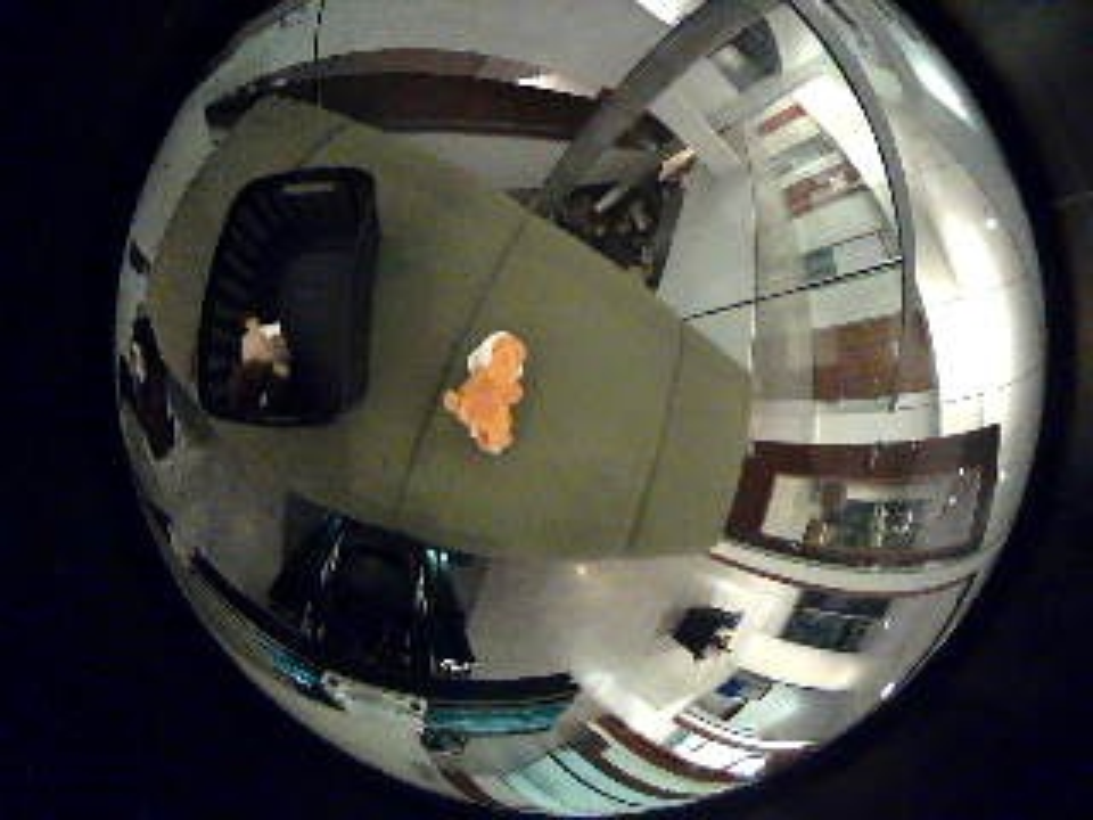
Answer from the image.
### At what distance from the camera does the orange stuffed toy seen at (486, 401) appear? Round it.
39 cm.

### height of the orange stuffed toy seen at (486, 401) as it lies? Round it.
9 cm.

